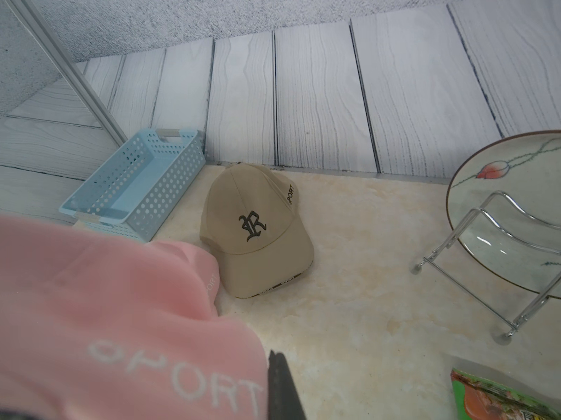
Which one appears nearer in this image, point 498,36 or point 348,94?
point 498,36

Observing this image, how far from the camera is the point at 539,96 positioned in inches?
13.71

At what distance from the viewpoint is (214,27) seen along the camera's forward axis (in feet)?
1.535

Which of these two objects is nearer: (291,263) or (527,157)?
(527,157)

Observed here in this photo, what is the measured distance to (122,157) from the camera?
1.923ft

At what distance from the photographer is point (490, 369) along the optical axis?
274 mm

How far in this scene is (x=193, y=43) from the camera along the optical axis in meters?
0.495

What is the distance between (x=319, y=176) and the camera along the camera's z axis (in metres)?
0.515

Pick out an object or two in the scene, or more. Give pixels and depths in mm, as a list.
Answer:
- beige cap (254, 224): 381 mm
- blue basket (136, 188): 598 mm

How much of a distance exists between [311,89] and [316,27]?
85mm

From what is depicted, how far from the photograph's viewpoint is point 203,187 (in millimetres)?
563

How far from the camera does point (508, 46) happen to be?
1.101ft

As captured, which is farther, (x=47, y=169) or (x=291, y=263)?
(x=47, y=169)

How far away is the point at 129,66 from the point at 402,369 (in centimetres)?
75.0

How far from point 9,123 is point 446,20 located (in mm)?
835

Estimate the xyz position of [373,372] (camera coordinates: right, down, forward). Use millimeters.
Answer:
(112, 185, 287)

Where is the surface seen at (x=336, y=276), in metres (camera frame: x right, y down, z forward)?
(0.085, 0.097, 0.370)

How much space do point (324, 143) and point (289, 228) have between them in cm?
20.2
